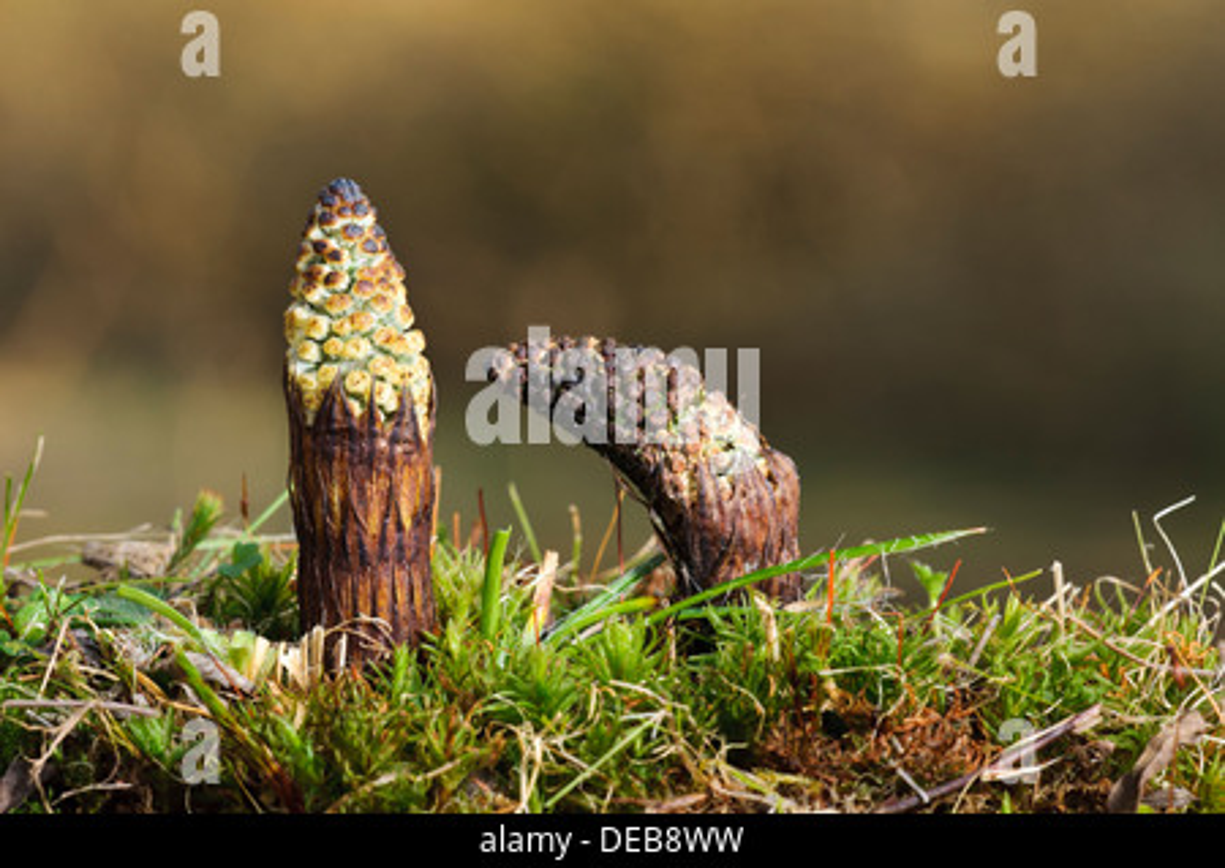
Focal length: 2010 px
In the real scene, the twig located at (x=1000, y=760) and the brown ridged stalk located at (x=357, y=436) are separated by 80 millimetres, point to point.
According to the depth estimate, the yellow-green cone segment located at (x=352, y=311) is 223 millimetres from the camera.
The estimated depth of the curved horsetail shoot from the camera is 240 millimetres.
